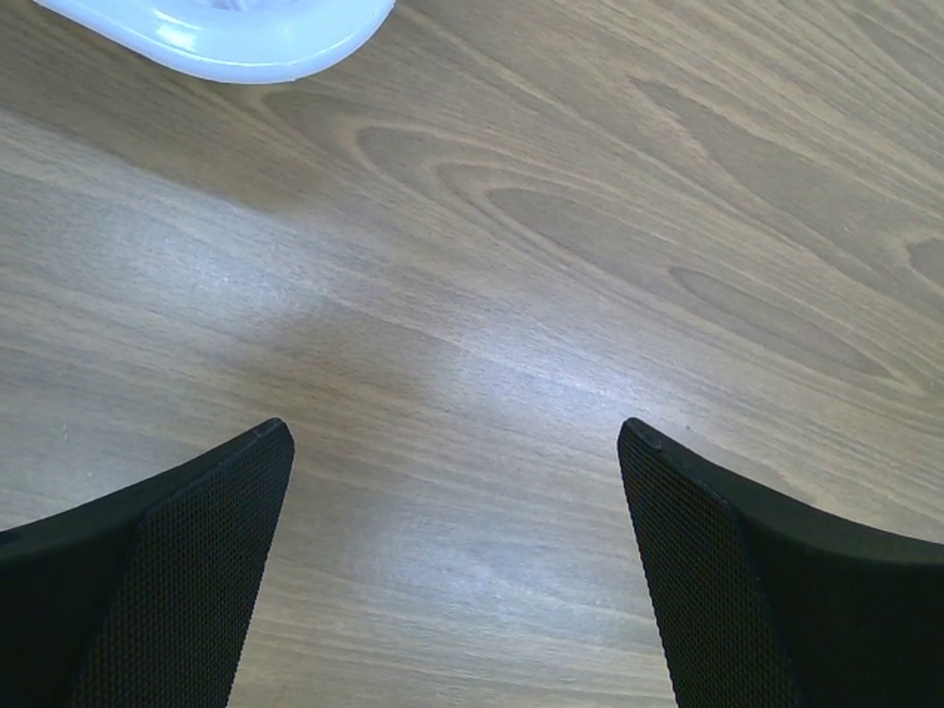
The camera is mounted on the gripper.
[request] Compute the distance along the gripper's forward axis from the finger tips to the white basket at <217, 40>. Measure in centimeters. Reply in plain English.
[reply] About 4.0 centimeters along the axis.
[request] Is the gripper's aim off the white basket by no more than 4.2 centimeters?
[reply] no
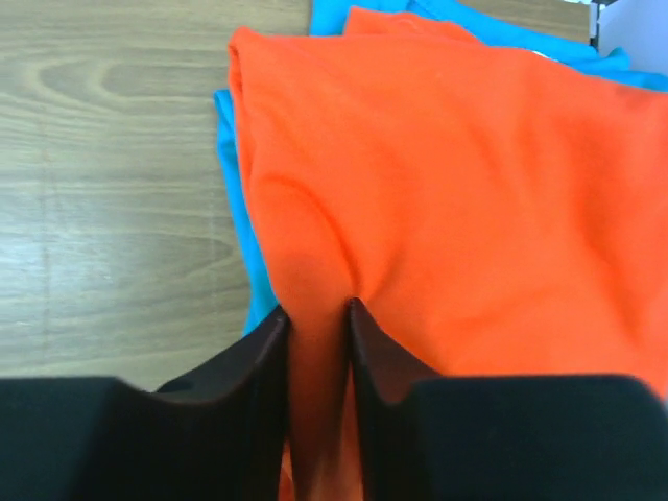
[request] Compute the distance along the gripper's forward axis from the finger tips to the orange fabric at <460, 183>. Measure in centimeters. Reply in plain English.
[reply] About 6.3 centimeters along the axis.
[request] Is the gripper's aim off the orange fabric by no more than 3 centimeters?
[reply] no
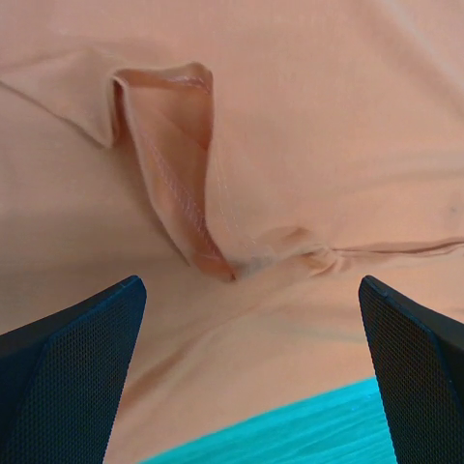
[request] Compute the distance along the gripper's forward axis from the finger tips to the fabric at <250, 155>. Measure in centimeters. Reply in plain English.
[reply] About 7.2 centimeters along the axis.
